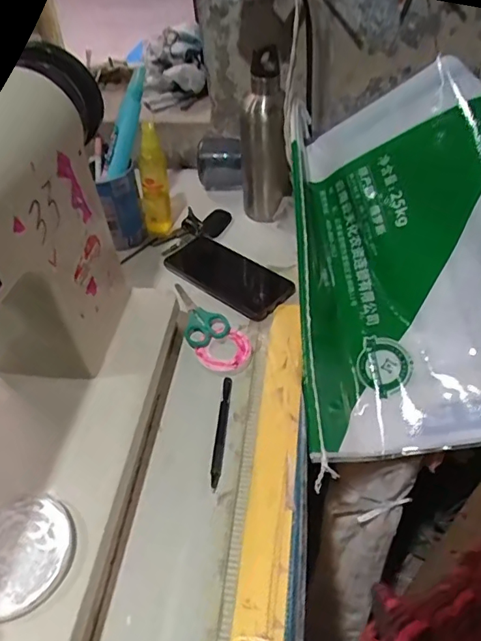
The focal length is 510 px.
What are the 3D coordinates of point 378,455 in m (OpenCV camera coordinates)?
(0.159, 0.156, 0.592)

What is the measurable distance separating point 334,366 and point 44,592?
38.5 centimetres

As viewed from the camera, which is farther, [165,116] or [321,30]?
[165,116]

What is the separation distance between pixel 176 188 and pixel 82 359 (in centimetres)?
43.8

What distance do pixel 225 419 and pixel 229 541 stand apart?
0.388 feet

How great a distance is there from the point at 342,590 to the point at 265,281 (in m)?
0.482

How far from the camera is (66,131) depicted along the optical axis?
1.394ft

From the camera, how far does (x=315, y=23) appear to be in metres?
0.693

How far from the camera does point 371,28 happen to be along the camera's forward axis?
27.44 inches

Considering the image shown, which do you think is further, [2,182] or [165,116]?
[165,116]

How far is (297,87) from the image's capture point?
0.757 meters

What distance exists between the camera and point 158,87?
870 mm

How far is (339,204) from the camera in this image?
697mm

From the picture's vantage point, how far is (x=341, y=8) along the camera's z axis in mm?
677

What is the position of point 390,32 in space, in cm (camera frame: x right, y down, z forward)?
(20.6, -39.5, 70.4)

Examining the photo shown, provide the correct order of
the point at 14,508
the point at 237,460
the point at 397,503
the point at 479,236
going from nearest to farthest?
the point at 14,508
the point at 237,460
the point at 479,236
the point at 397,503

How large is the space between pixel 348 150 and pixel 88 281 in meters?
0.486

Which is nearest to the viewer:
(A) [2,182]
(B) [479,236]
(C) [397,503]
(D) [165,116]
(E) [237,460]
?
(A) [2,182]

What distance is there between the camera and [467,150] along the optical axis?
0.664 metres

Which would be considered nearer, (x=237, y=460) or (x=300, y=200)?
(x=237, y=460)

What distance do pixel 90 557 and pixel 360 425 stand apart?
0.343 m

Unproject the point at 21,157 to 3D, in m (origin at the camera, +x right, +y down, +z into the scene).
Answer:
(-0.158, -0.117, 0.368)

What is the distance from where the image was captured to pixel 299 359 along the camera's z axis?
1.830ft
